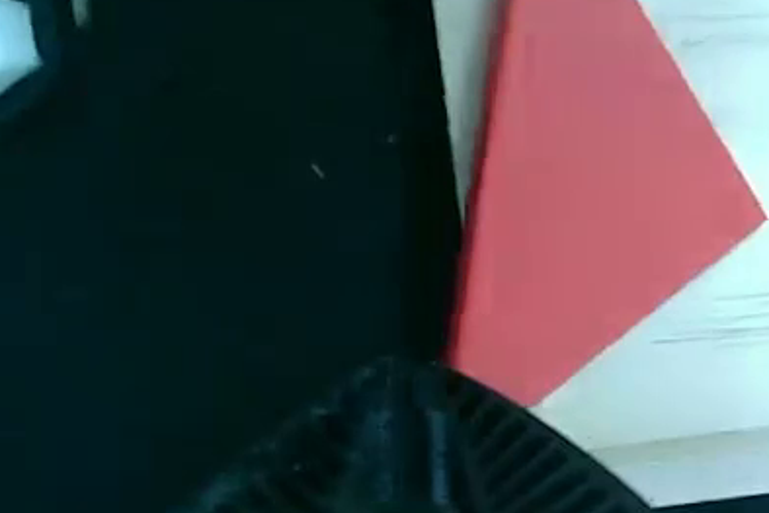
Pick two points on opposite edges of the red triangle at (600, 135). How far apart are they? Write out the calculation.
Physical size ≈ 4.1 cm
Edges: (483, 119), (730, 154)
Size in pixels = √((730 − 483)² + (154 − 119)²) = 249 px
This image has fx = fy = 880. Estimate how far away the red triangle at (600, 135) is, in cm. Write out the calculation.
Distance = focal length × physical size ÷ size in pixels = 880 × 4.1 ÷ 249 = 14.5 cm
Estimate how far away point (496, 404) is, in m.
0.119
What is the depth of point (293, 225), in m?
0.146
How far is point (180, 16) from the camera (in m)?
0.135
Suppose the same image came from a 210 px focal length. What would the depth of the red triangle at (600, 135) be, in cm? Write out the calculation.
Distance = focal length × physical size ÷ size in pixels = 210 × 4.1 ÷ 249 = 3.5 cm
